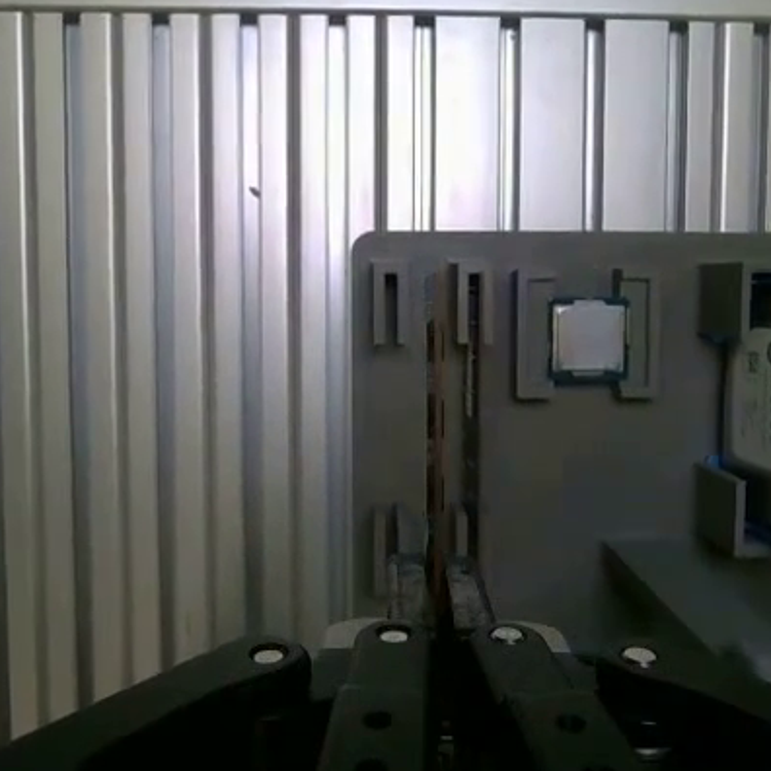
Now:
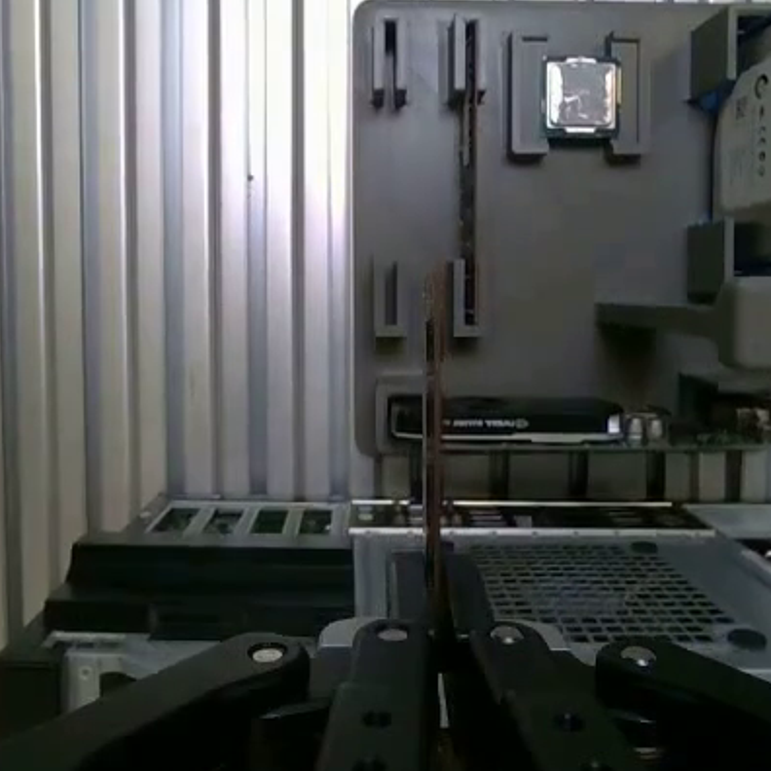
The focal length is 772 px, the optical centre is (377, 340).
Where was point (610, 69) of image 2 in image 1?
[618, 311]
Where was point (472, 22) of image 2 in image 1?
[476, 272]
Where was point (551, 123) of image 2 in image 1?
[558, 367]
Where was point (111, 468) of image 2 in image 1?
hidden
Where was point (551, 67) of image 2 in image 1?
[558, 309]
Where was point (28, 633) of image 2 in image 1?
out of view
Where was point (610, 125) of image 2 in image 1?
[618, 368]
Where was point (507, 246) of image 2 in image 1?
[509, 485]
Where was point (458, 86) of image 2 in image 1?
[461, 340]
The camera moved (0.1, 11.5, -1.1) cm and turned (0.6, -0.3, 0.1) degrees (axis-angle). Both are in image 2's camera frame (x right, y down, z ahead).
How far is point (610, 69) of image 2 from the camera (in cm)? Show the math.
Same point in image 1: (618, 311)
Lens distortion: small
Without the rotation = (618, 311) rotated by (-0.6, 0.3, -0.1) degrees = (622, 319)
Shift in y = 319 - 69 = 250 px
Pixels from centre = 319 - 340 = -21 px
Depth = (focal length · move down - pixels from centre · move ahead) / shift = (772 · 11.5 - (-21) · (-1.1)) / 250 = (8878 - 23.1) / 250 = 8854.9 / 250 = 35.4 cm
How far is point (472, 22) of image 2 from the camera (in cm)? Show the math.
Same point in image 1: (476, 272)
Lens distortion: small
Without the rotation = (476, 272) rotated by (-0.6, 0.3, -0.1) degrees = (480, 280)
Shift in y = 280 - 22 = 258 px
Pixels from centre = 280 - 340 = -60 px
Depth = (focal length · move down - pixels from centre · move ahead) / shift = (772 · 11.5 - (-60) · (-1.1)) / 258 = (8878 - 66) / 258 = 8812 / 258 = 34.2 cm
